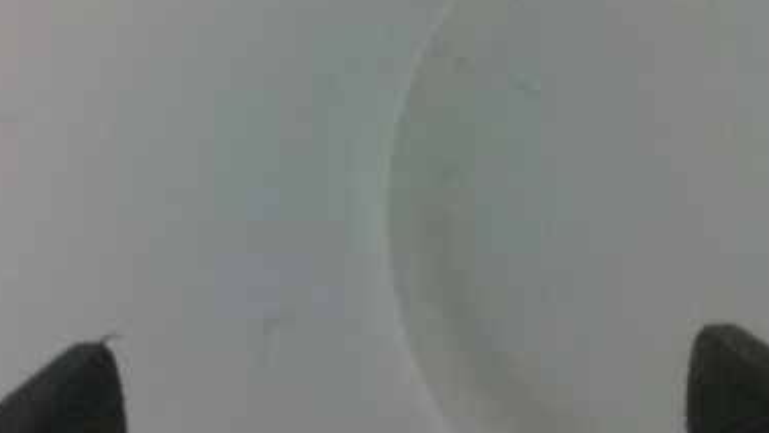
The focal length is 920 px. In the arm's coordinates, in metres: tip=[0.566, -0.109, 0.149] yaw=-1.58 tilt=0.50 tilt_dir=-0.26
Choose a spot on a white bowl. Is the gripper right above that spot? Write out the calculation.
White bowl: pixel (684, 146)
Where the gripper would land: (338, 322)
Error right in the picture ~ 0.102 m
Error up in the picture ~ 0.045 m
Picture right, in the arm's axes = (cos(yaw), sin(yaw)) = (cos(-1.58), sin(-1.58)) = (-0.009, -1.000)
Picture up, in the arm's axes = (-sin(yaw), cos(yaw)) = (1.000, -0.009)
Move = error right * picture right + error up * picture up = 0.102 * (-0.009, -1.000) + 0.045 * (1.000, -0.009) = (0.044, -0.102) m
Target = tip + move = (0.566, -0.109) + (0.044, -0.102) = (0.610, -0.211) m
Length of the move = sqrt(0.044**2 + (-0.102)**2) = 0.111 m
Lined up (within 0.02 m)? 0.111 >= 0.02, so no
